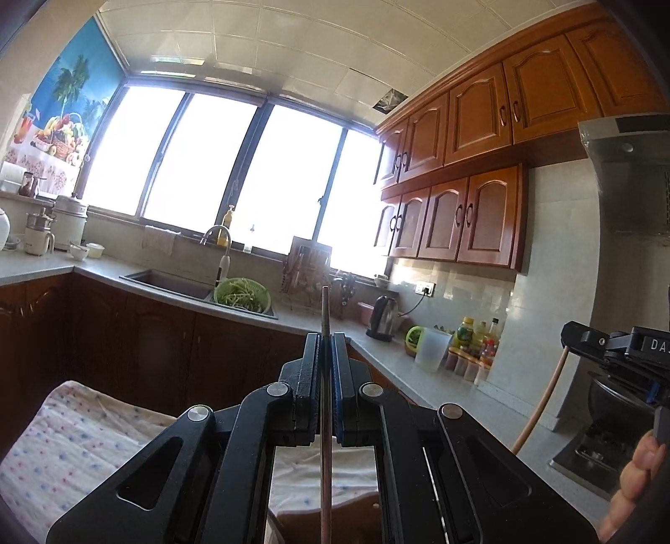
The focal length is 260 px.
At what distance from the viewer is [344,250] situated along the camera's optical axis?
1.95m

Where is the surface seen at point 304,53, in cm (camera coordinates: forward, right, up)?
(113.3, -10.9, 133.5)

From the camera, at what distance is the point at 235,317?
3.436ft

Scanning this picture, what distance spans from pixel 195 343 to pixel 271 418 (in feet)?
3.65

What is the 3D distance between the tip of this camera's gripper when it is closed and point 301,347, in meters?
1.06

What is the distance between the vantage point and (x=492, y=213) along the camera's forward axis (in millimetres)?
860

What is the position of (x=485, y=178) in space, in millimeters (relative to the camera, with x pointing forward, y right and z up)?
(905, 710, 419)

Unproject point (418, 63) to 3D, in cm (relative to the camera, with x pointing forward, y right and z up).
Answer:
(98.9, 53.0, 115.8)

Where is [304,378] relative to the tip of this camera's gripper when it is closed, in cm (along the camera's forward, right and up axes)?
(-4.4, -0.6, -0.2)

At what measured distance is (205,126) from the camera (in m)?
1.59

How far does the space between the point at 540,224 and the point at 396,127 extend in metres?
1.28

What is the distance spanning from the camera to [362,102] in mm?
1542

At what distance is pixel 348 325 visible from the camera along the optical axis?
1455 millimetres

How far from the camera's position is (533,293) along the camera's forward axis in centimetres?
66.4

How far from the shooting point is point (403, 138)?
146.9cm

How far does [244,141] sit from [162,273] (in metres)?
1.10

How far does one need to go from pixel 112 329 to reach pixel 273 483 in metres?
1.07

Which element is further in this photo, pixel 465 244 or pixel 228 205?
pixel 228 205

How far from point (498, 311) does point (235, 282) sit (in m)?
1.35

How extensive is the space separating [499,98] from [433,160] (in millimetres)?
493

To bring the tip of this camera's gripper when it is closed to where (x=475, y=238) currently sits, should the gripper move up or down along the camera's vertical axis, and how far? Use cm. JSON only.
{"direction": "up", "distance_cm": 18.5}

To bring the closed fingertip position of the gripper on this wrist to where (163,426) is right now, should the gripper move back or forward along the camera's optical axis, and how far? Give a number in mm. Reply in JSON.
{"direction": "forward", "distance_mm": 189}

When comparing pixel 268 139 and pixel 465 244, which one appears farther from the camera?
pixel 268 139

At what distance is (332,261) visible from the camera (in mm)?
1917

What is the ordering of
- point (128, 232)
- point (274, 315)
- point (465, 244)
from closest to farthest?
point (465, 244), point (274, 315), point (128, 232)

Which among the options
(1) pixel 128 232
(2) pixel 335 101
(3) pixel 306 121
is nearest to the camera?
(1) pixel 128 232

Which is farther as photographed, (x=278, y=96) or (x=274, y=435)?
(x=278, y=96)
